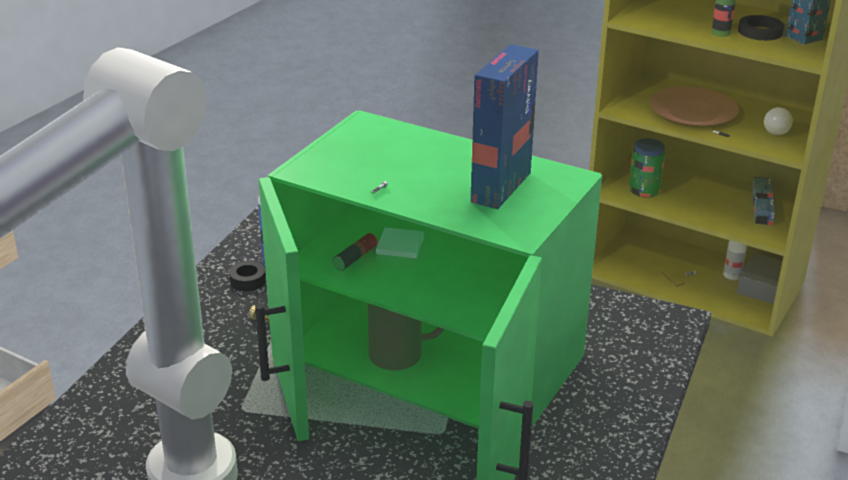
Prompt: The box @ (503,125) and the tile @ (400,242): which is further from the camera?
Response: tile

Prompt: Report the depth value at the surface at (808,289). Report lengths in meters. Roughly is fine. Digits only.
Response: 3.4

Prompt: the surface at (158,20) or the surface at (362,319) nearer to camera
Response: surface at (362,319)

Prompt: Could you tell me how far apart the box @ (503,125) and the battery @ (355,251) really are, in meters? Roughly is fine. Digits only.
Response: 0.3

Prompt: please estimate depth for the battery @ (355,251)
Report lengths in meters. Roughly is fine. Digits only.
Response: 1.5

